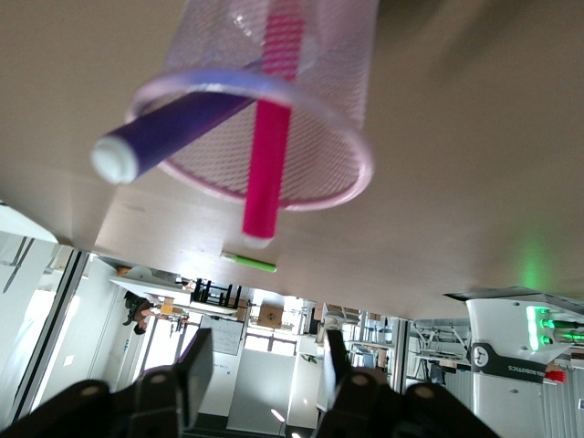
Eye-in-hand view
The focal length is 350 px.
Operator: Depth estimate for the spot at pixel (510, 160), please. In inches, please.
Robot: Estimated at 10.4 in.
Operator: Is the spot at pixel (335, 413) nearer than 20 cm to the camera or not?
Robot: yes
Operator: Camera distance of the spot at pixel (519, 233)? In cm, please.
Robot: Close to 38.9 cm.
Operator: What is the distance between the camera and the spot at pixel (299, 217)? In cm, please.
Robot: 47.1 cm or so.
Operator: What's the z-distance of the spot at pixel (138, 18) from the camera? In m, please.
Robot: Around 0.201 m.
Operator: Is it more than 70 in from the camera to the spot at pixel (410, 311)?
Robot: no
